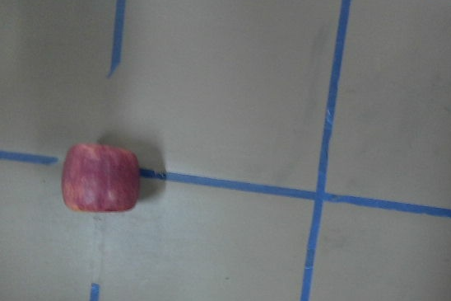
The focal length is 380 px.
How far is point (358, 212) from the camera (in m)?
0.438
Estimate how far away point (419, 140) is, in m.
0.429
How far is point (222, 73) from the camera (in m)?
0.422
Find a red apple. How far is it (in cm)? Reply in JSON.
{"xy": [99, 173], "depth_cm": 37.2}
